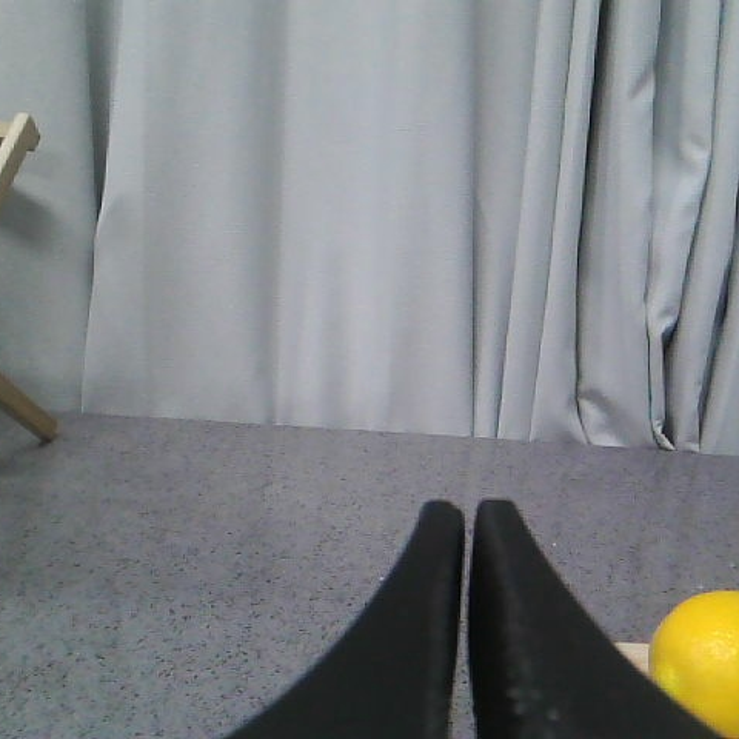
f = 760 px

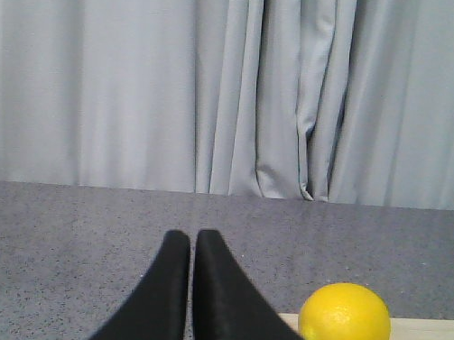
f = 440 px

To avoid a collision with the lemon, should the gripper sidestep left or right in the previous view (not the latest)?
left

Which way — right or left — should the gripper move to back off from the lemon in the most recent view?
left

